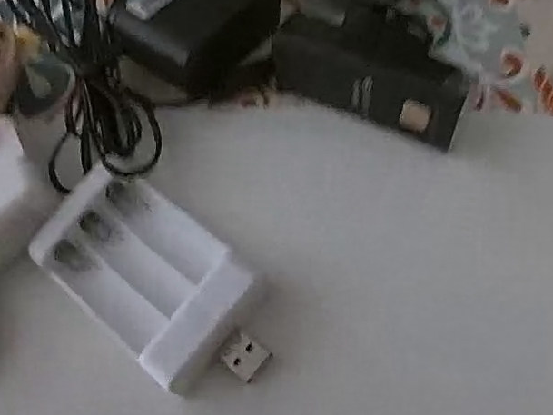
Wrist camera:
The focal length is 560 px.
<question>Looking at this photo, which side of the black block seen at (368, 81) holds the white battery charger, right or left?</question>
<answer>left</answer>
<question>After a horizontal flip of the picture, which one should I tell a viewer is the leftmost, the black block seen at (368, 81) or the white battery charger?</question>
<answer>the black block</answer>
